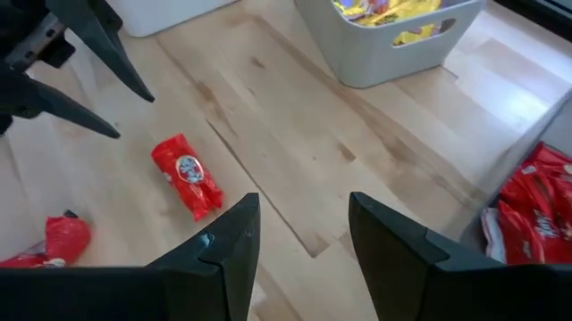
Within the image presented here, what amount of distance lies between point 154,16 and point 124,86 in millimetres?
92

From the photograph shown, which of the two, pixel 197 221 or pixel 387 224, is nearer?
pixel 387 224

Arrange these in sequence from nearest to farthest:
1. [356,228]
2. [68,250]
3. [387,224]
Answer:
[387,224], [356,228], [68,250]

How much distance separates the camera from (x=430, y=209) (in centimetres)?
23.7

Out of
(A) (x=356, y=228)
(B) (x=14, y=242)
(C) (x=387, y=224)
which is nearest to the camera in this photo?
(C) (x=387, y=224)

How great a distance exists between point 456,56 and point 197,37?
29.5 cm

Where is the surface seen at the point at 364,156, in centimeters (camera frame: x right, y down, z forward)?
(7.2, -0.3, 26.3)

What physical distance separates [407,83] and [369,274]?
253 millimetres

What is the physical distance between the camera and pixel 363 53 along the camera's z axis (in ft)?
0.820

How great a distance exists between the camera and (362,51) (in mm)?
248

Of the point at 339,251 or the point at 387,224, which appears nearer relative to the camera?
the point at 387,224

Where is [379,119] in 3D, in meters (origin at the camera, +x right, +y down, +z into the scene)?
(0.092, -0.039, 0.281)

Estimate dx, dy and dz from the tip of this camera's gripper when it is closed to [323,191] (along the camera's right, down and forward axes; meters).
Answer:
(0.024, 0.009, 0.142)

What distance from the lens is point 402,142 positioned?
0.877 feet

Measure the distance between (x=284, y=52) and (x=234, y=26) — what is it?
7.8 cm

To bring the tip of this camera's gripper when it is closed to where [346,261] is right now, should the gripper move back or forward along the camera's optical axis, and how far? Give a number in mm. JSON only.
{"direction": "forward", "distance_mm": 114}

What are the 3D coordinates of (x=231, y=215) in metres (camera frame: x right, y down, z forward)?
(-0.016, 0.016, 0.085)

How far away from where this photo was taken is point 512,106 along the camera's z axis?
0.277 metres

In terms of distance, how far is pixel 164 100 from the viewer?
1.011 feet

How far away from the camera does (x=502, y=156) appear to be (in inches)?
10.00

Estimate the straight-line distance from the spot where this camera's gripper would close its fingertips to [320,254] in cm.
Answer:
13.2

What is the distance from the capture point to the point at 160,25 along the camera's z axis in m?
0.350

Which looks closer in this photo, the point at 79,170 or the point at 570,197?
the point at 570,197

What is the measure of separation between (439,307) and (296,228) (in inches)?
7.12

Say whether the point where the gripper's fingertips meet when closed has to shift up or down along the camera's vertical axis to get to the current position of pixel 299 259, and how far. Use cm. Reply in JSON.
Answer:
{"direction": "down", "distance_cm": 6.0}

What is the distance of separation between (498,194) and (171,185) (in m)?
0.270

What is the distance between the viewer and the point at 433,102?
0.934ft
